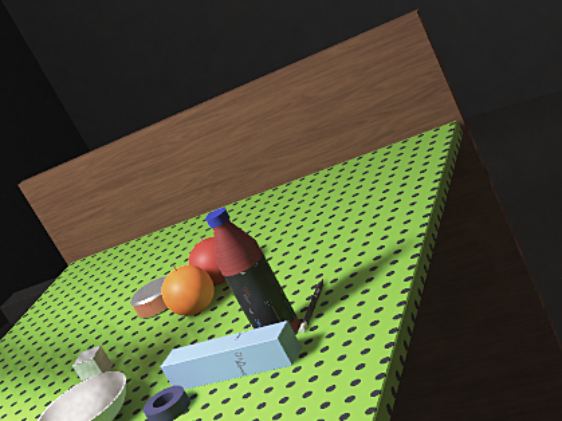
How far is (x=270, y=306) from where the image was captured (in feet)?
4.048

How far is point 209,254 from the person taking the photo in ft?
4.964

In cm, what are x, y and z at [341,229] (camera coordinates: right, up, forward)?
(9.8, -3.2, 152.0)

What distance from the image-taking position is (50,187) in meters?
2.048

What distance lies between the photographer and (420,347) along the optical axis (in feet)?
6.512

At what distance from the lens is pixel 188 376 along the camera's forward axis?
124.1cm

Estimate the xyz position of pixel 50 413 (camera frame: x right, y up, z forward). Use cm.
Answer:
(-33.1, -29.1, 131.5)

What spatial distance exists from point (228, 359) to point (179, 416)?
9.7 cm

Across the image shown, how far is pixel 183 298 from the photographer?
1443 mm

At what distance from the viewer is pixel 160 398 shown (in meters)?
1.228

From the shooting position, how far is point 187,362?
1230 mm
